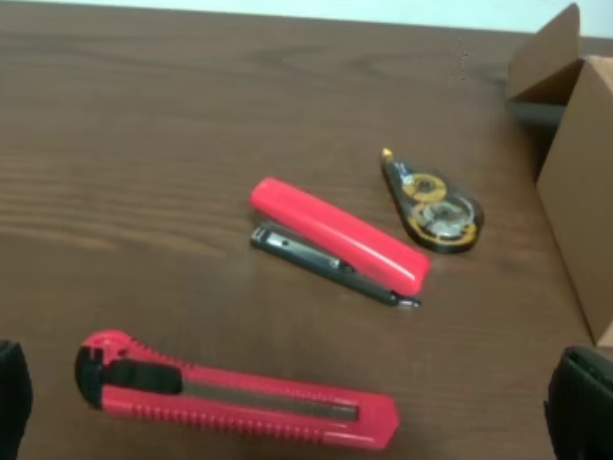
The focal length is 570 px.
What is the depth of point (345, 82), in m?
0.492
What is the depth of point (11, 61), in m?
0.492
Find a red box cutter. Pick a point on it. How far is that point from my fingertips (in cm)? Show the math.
Where the fingertips would meet: at (280, 378), depth: about 9.5 cm
Red box cutter: at (136, 384), depth: about 24.6 cm
Ahead = object depth - fingertip depth = 24.6 - 9.5 = 15.1 cm
Right of the fingertips: about -6.4 cm
Down from the fingertips: about 5.6 cm
Total distance = sqrt(ahead^2 + right^2 + down^2) = sqrt(15.1^2 + (-6.4)^2 + 5.6^2) = 17.3 cm
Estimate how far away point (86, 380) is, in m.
0.247
